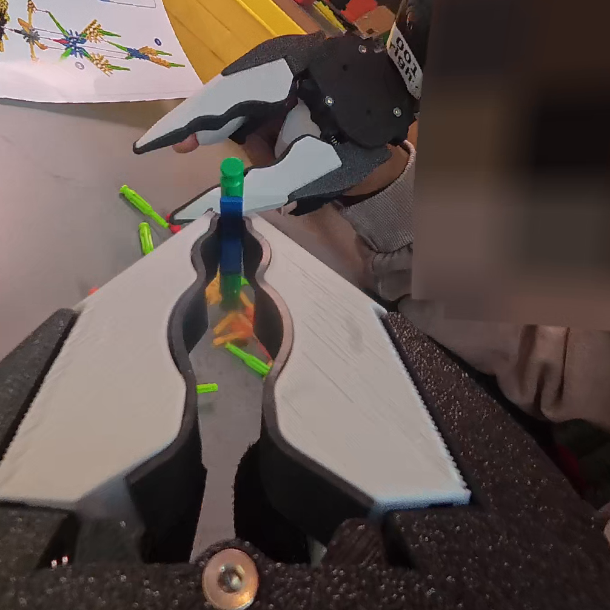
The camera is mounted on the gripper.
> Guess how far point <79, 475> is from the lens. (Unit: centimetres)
6.4
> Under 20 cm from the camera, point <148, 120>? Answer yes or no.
No
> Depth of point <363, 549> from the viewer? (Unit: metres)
0.062
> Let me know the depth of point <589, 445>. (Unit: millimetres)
483
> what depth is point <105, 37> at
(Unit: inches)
13.3
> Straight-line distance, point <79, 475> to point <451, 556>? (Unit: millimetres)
48
